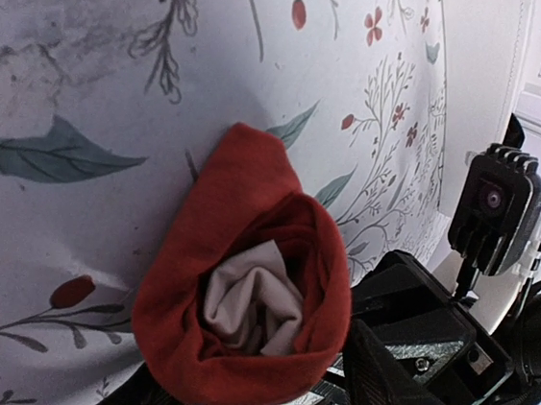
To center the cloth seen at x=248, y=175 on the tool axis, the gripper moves 0.5 centimeters left and 5.5 centimeters up.
